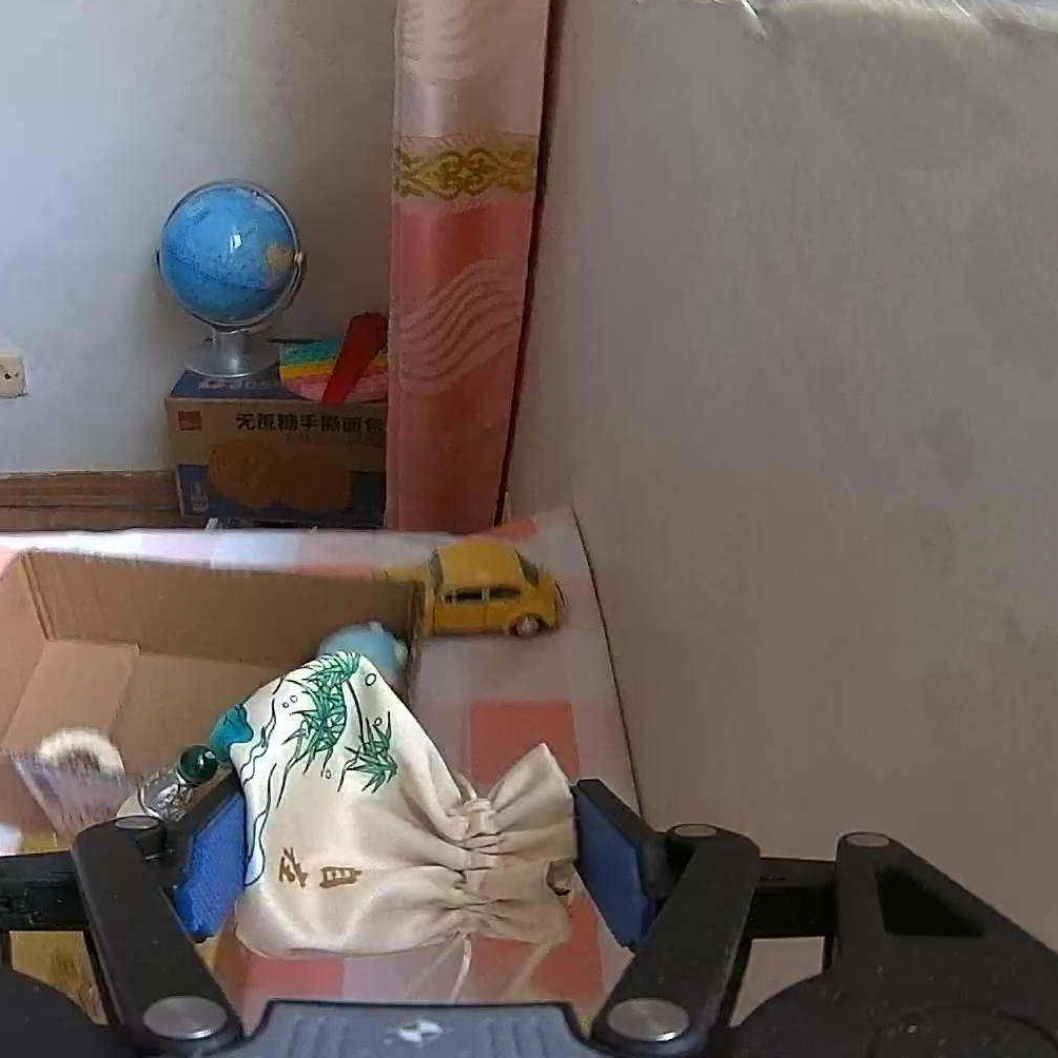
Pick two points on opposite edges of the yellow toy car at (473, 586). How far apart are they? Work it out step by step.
Physical size ~ 5.4 cm
Edges: (473, 632), (475, 540)
Size in pixels = sqrt((475 - 473)**2 + (632 - 540)**2) = 92 px
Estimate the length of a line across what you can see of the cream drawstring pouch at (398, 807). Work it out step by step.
Physical size ~ 4.7 cm
Edges: (392, 690), (406, 948)
Size in pixels = sqrt((406 - 392)**2 + (948 - 690)**2) = 258 px
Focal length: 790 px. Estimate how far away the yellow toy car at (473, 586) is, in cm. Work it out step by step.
Distance = focal length * physical size / size in pixels = 790 * 5.4 / 92 = 46.4 cm
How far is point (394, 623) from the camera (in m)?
0.40
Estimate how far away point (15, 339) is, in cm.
119.7
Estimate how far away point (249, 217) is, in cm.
93.2
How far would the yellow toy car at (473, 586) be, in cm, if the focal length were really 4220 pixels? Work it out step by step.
Distance = focal length * physical size / size in pixels = 4220 * 5.4 / 92 = 247.7 cm
